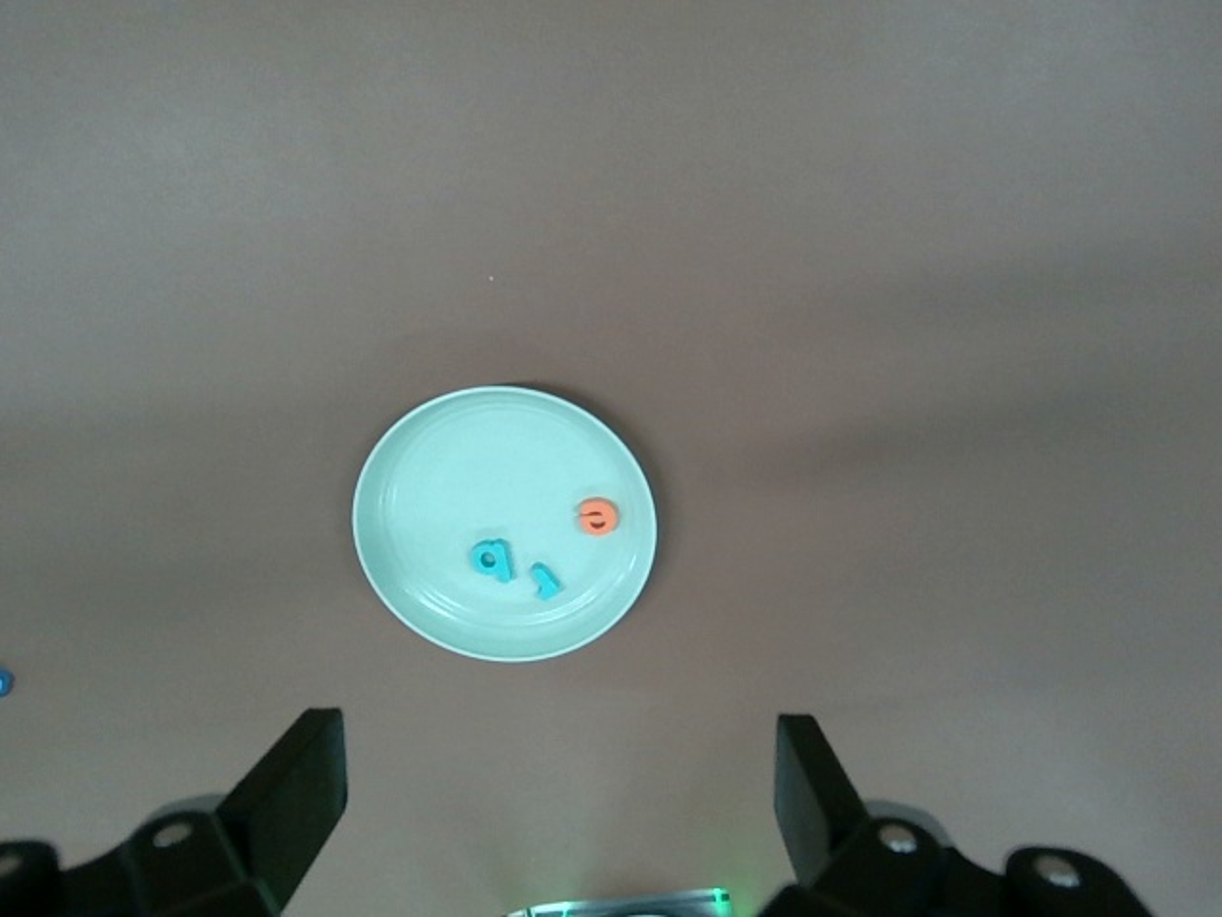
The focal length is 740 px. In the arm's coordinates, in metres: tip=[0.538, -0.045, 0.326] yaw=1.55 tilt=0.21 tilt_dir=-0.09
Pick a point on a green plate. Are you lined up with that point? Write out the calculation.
Green plate: pixel (430, 516)
Spot straight below the gripper: (600, 390)
Error right in the picture ~ -0.117 m
Error up in the picture ~ -0.086 m
Picture right, in the arm's axes = (cos(yaw), sin(yaw)) = (cos(1.55), sin(1.55)) = (0.021, 1.000)
Picture up, in the arm's axes = (-sin(yaw), cos(yaw)) = (-1.000, 0.021)
Move = error right * picture right + error up * picture up = -0.117 * (0.021, 1.000) + (-0.086) * (-1.000, 0.021) = (0.084, -0.119) m
Goal = tip + move = (0.538, -0.045) + (0.084, -0.119) = (0.622, -0.164) m
Length of the move = sqrt(0.084**2 + (-0.119)**2) = 0.146 m
Lined up (within 0.02 m)? 0.146 >= 0.02, so no
